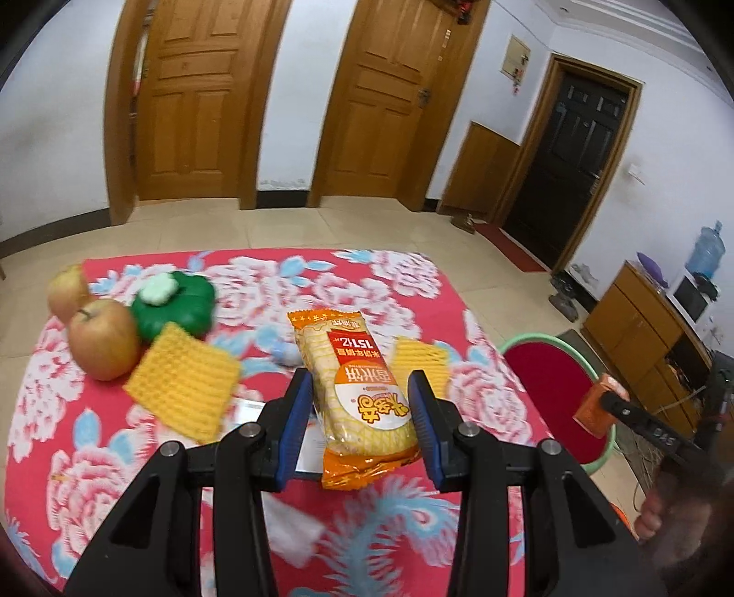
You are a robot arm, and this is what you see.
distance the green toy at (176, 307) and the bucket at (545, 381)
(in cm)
Close to 55.6 cm.

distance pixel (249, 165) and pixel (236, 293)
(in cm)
Close to 150.5 cm.

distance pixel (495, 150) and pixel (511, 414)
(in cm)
Close to 252.5 cm.

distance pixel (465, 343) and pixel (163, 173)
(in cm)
Close to 203.4 cm.

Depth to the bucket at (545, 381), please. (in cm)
Around 42.1 cm.

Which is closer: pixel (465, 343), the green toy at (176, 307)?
The green toy at (176, 307) is nearer the lens.

